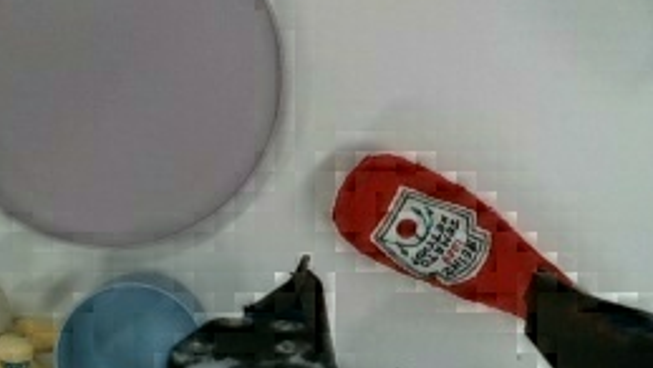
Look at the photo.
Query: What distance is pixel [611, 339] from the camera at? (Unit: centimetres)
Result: Around 15 centimetres.
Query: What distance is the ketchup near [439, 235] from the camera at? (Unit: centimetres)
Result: Around 56 centimetres.
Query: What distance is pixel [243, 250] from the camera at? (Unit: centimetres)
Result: Around 58 centimetres.
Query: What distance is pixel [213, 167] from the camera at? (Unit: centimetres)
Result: Around 58 centimetres.
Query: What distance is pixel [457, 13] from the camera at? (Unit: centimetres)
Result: Around 59 centimetres.
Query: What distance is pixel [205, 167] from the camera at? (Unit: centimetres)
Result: Around 58 centimetres.
